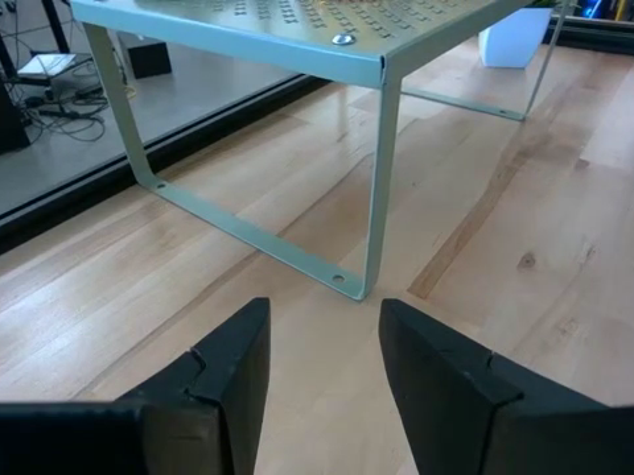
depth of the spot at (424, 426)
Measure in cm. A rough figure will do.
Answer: 8
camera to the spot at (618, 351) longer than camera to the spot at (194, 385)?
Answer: Yes.
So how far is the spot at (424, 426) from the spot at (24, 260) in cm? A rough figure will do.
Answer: 28
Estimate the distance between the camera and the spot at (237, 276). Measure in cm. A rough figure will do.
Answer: 26
